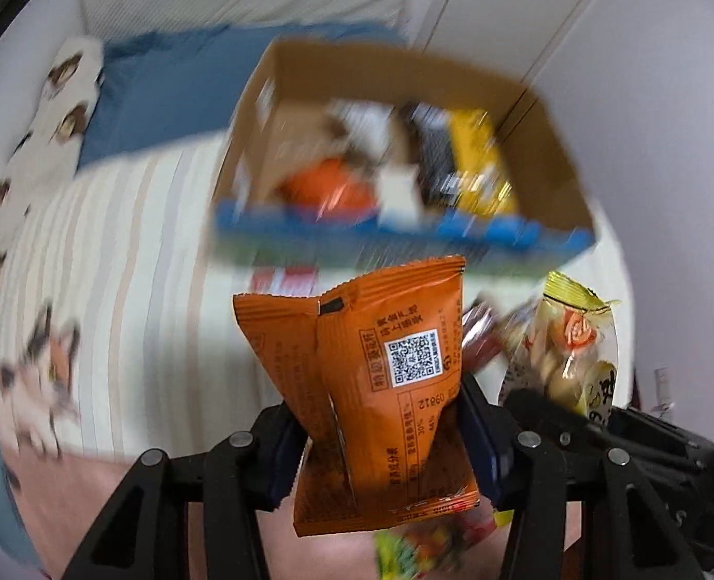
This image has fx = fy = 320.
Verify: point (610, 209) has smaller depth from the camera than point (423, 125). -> nope
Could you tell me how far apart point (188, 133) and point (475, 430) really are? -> Point (188, 133) and point (475, 430) are 34.8 inches apart.
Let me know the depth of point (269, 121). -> Relative to the camera, point (269, 121) sits at a depth of 12.9 inches.
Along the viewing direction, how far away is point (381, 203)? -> Point (381, 203) sits 11.7 inches from the camera.
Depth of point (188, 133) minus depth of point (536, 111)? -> With point (536, 111) set to zero depth, point (188, 133) sits at 15.0 inches.
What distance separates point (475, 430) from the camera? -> As far as I can tell, point (475, 430) is 3.0 inches from the camera.
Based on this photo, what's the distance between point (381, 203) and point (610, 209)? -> A string stretched from point (381, 203) to point (610, 209) would measure 63.3 inches.
